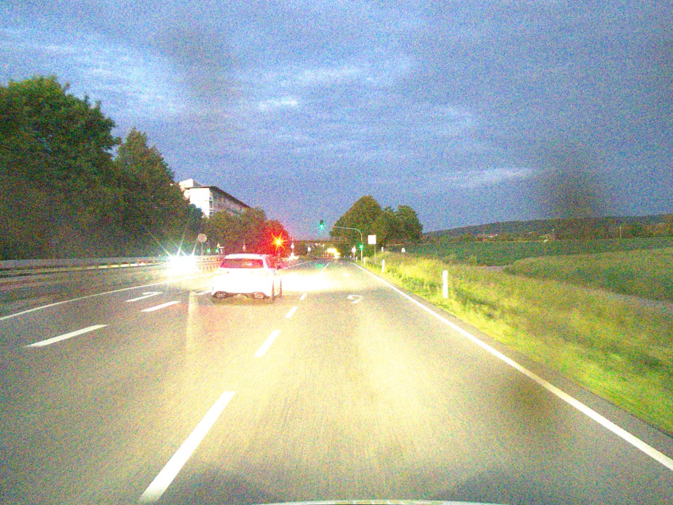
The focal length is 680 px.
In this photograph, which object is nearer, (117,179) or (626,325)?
(626,325)

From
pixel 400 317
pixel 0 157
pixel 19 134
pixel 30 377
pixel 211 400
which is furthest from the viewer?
pixel 19 134

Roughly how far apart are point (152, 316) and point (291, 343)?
19.3 ft

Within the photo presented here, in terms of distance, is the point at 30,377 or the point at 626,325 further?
the point at 626,325

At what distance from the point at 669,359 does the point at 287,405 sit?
6965mm

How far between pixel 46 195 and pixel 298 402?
1635 inches

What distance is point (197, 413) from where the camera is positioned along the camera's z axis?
6.52 m

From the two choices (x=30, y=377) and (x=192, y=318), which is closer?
(x=30, y=377)

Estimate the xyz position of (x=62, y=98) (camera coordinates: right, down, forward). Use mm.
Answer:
(-20085, -10745, 50274)

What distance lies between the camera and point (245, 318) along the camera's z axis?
15.8 metres

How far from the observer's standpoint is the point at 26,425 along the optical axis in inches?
238

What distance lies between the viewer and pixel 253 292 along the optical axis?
18431 mm

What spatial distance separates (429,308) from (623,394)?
11492 millimetres

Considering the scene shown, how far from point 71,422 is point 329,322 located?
356 inches

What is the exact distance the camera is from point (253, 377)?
8339mm

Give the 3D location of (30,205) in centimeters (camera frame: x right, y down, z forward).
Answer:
(-1902, -281, 4270)

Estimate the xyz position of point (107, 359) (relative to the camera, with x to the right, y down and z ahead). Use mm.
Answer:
(-3228, 1436, 9651)

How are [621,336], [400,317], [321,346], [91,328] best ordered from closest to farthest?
[321,346]
[621,336]
[91,328]
[400,317]

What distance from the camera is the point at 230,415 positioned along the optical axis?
6423 mm

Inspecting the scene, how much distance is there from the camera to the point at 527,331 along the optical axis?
1332 centimetres

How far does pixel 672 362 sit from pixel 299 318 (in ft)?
27.1

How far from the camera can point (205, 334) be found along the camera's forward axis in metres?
12.6

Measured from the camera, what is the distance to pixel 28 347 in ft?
35.6
